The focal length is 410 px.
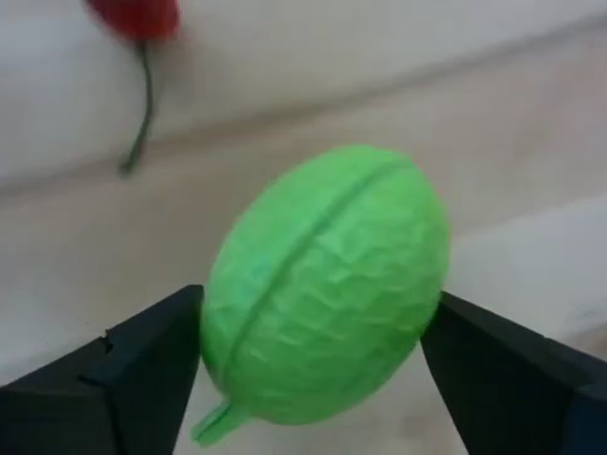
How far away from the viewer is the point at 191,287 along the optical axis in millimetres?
102

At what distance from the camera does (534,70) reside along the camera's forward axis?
4.88 inches

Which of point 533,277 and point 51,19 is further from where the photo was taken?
point 533,277

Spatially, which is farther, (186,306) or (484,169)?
(484,169)

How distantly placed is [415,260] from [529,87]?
7.5cm

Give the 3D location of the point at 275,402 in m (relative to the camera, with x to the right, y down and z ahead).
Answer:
(-0.006, 0.036, 0.084)

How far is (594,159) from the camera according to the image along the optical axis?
132mm

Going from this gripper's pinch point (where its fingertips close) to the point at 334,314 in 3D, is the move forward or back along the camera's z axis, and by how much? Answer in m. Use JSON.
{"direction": "back", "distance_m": 0.030}

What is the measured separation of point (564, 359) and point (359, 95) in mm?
80

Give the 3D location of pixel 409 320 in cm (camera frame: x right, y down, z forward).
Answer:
(2.2, 2.0, 8.8)

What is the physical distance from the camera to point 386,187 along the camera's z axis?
8.5cm

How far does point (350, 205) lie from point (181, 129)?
56mm

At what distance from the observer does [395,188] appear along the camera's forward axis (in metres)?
0.085

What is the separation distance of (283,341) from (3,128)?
0.093 metres

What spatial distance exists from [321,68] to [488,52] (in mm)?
49

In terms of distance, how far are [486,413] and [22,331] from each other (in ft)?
0.395

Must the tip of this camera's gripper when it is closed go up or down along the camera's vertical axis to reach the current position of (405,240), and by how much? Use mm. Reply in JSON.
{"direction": "up", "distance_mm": 17}

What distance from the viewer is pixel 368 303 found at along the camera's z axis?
0.081m

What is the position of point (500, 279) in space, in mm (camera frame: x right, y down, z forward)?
(62, 17, 134)

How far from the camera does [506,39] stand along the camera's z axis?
4.76 inches

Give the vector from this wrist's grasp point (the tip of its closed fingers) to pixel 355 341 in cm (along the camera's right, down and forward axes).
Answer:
(0.8, 0.3, -2.8)

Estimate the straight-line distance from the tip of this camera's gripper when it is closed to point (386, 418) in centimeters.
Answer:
5.7

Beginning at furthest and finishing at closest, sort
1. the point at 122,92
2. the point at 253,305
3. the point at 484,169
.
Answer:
1. the point at 484,169
2. the point at 122,92
3. the point at 253,305

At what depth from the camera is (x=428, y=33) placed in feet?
0.383

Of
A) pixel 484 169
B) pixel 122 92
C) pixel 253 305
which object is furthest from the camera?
pixel 484 169

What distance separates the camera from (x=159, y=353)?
7.4 centimetres

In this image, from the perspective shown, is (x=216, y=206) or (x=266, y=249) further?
(x=216, y=206)
